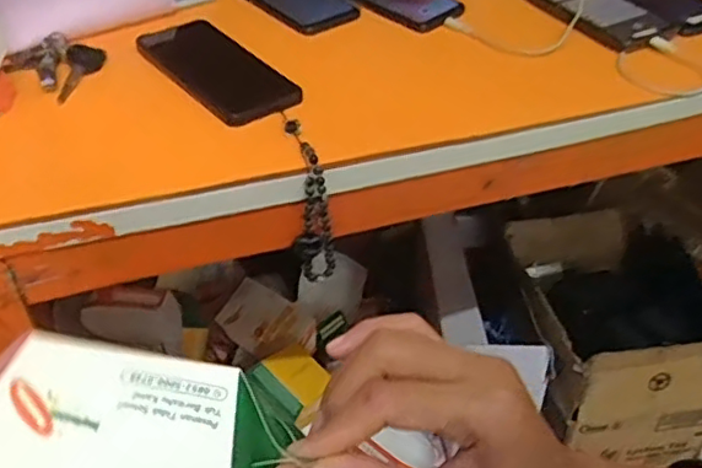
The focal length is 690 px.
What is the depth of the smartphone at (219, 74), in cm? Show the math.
Opposite edges: (137, 38), (302, 101)
Actual span across the line of sight ≈ 15.9 cm
Span in the image = sqrt((302 - 137)^2 + (101 - 38)^2) = 177 px
Distance = focal length * actual span / span in the image = 690 * 15.9 / 177 = 62.0 cm
